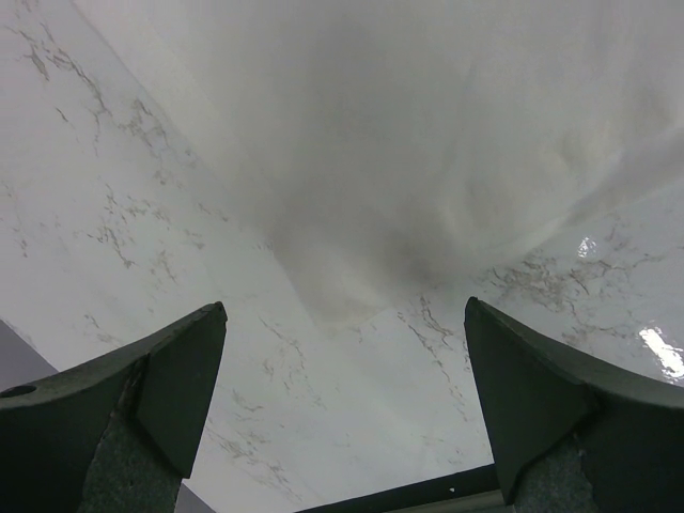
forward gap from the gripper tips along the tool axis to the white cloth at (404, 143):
4 cm
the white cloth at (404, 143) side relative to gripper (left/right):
right
